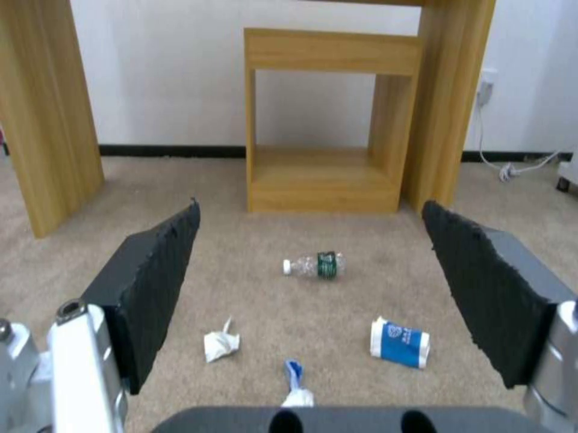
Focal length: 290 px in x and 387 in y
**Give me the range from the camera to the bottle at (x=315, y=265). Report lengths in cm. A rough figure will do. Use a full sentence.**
Looking through the camera, the bottle at (x=315, y=265) is about 81 centimetres away.

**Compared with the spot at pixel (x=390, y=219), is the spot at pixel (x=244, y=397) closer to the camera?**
Yes

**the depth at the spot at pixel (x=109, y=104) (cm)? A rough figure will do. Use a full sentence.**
The spot at pixel (x=109, y=104) appears at a camera distance of 139 centimetres.

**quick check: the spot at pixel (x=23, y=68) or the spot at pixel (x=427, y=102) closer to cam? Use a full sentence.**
In the comparison between the spot at pixel (x=23, y=68) and the spot at pixel (x=427, y=102), the closer to the camera is the spot at pixel (x=23, y=68).

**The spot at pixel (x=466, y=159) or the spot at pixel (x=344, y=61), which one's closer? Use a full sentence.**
Between the spot at pixel (x=344, y=61) and the spot at pixel (x=466, y=159), the lens is nearest to the spot at pixel (x=344, y=61).

